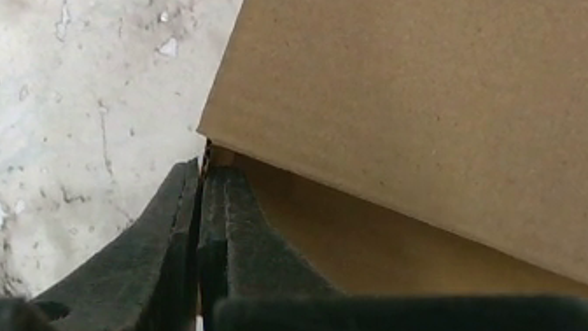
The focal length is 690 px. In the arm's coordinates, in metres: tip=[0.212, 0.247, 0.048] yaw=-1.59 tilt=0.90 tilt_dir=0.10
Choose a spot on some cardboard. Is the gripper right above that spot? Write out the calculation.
Cardboard: at (562, 97)
Spot straight below the gripper: (229, 160)
Offset right in the picture ~ 0.066 m
Offset up in the picture ~ 0.016 m
Picture right, in the arm's axes = (cos(yaw), sin(yaw)) = (cos(-1.59), sin(-1.59)) = (-0.019, -1.000)
Picture up, in the arm's axes = (-sin(yaw), cos(yaw)) = (1.000, -0.019)
Move = offset right * picture right + offset up * picture up = 0.066 * (-0.019, -1.000) + 0.016 * (1.000, -0.019) = (0.015, -0.066) m
Target = tip + move = (0.212, 0.247) + (0.015, -0.066) = (0.227, 0.181) m
Length of the move = sqrt(0.015**2 + (-0.066)**2) = 0.068 m
Lined up (within 0.02 m)? 0.068 >= 0.02, so no
